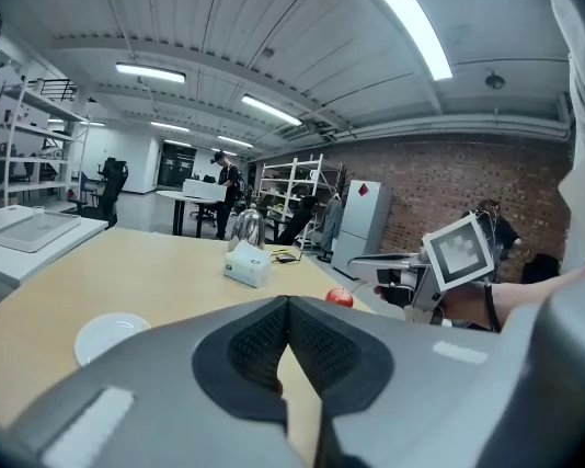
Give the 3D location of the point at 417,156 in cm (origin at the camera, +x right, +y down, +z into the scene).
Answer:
(196.5, -115.6, 204.5)

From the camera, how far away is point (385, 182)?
8.346 feet

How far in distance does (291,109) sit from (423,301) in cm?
370.7

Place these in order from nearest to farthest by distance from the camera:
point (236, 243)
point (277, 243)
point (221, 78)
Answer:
point (236, 243) < point (277, 243) < point (221, 78)

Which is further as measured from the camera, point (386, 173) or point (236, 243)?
point (386, 173)

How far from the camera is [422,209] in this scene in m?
2.06

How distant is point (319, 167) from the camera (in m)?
2.97

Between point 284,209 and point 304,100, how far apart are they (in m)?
2.40

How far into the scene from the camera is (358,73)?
149.5cm

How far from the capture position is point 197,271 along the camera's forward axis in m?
0.49

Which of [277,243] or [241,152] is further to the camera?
[241,152]

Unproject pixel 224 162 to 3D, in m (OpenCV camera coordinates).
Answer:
(-1.117, -1.150, 2.400)

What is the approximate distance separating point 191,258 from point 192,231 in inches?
108.67

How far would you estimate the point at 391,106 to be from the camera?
78.14 inches

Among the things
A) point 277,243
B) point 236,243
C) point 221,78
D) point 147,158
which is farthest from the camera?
point 147,158

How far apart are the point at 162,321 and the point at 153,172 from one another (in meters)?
6.13

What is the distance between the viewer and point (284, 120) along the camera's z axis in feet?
11.03

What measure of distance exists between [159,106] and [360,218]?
5368mm

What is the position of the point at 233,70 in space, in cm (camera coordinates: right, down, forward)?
(-81.7, -229.0, 159.4)

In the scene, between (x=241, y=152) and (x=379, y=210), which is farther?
(x=241, y=152)

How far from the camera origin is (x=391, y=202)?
2455 mm

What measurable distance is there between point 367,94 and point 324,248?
8.567ft

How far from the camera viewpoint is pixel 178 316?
30.3cm
